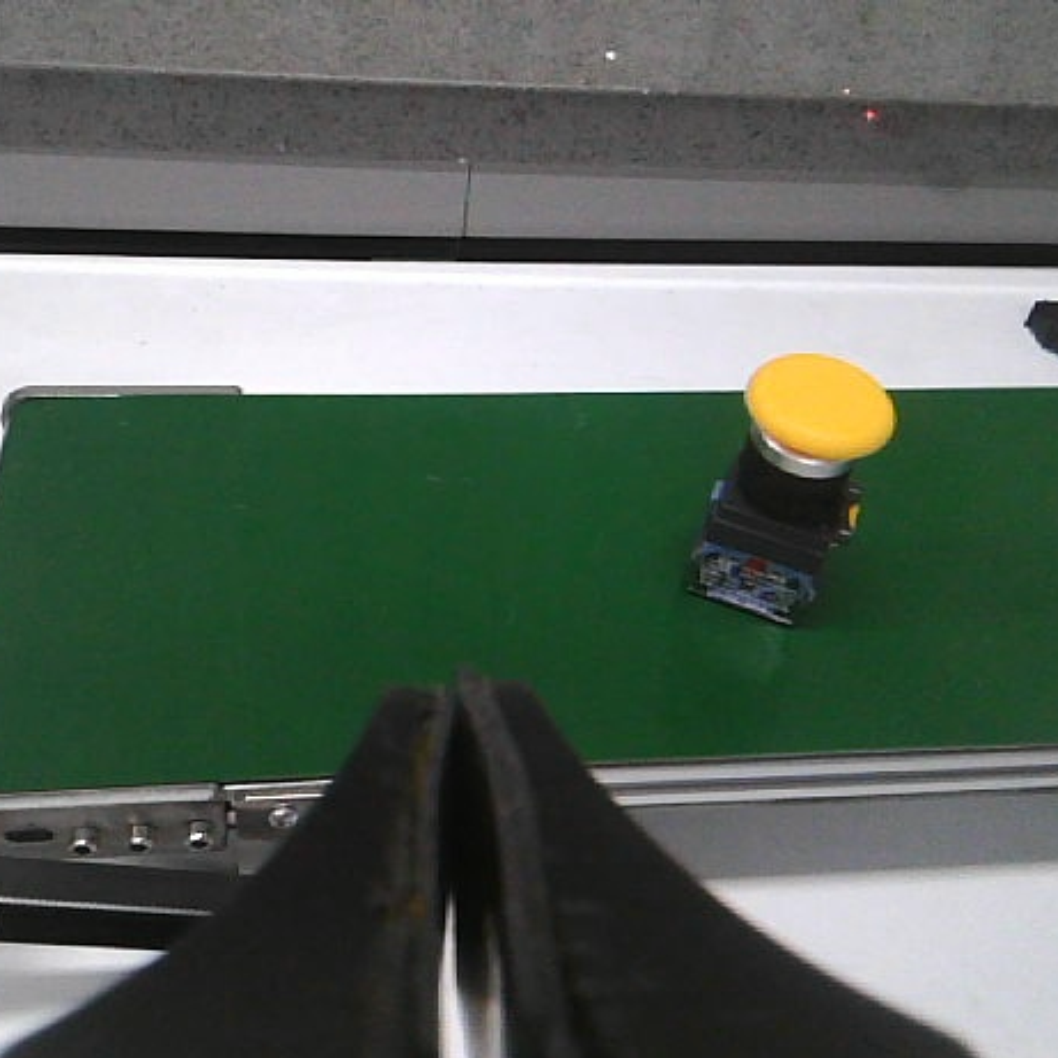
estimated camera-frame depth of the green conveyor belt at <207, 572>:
13.3 inches
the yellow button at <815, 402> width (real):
1.5 inches
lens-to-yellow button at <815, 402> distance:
11.8 inches
